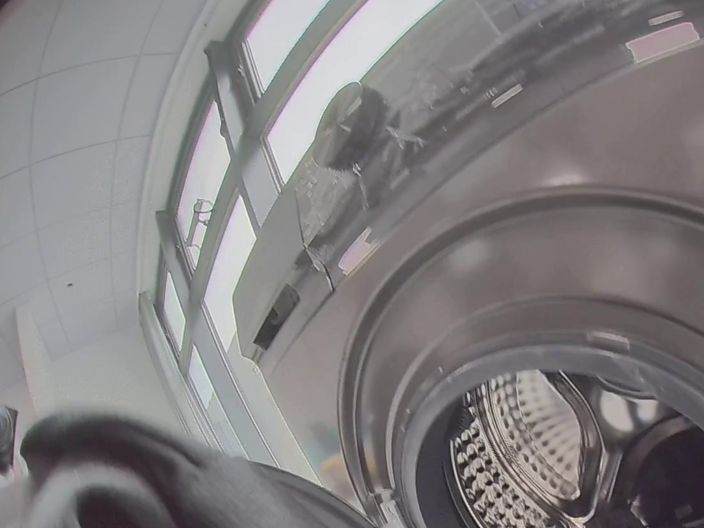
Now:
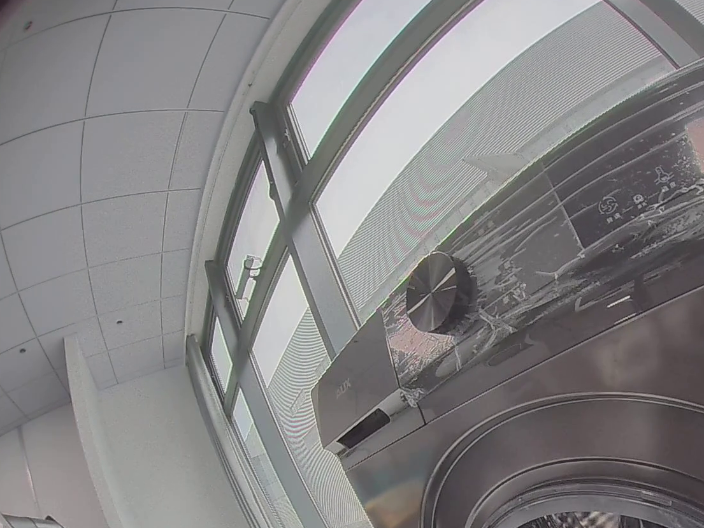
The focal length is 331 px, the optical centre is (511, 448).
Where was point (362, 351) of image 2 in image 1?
[274, 226]
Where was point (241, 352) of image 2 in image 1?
[193, 304]
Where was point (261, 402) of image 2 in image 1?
[216, 357]
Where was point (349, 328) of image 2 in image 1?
hidden
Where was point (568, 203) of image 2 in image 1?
[488, 5]
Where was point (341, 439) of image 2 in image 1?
[257, 338]
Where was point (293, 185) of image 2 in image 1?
[245, 120]
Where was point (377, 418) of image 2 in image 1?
[288, 298]
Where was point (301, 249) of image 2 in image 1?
[250, 185]
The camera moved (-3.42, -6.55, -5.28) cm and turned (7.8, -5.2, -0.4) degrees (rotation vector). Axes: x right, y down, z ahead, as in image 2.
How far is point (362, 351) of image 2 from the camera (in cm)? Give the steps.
Match in image 1: (274, 226)
Lens distortion: too large to triangulate
Estimated depth ≈ 31.4 cm
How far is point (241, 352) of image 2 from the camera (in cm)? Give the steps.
Match in image 1: (193, 304)
Lens distortion: too large to triangulate
Estimated depth ≈ 213.5 cm
